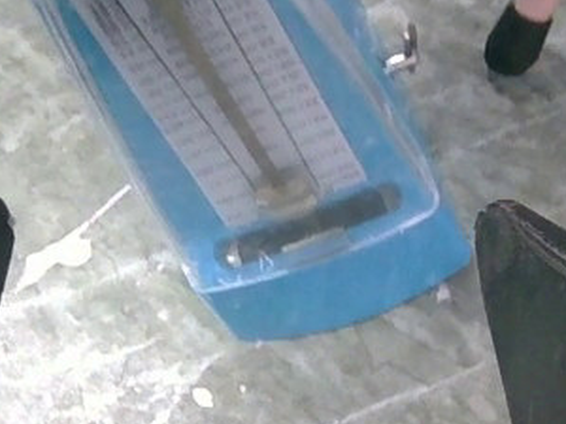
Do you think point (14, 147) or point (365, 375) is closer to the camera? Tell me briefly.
Point (365, 375), by the look of it.
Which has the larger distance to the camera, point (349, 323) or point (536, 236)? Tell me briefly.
Point (349, 323) is farther.
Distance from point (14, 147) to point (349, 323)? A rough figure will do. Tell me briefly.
approx 16 cm
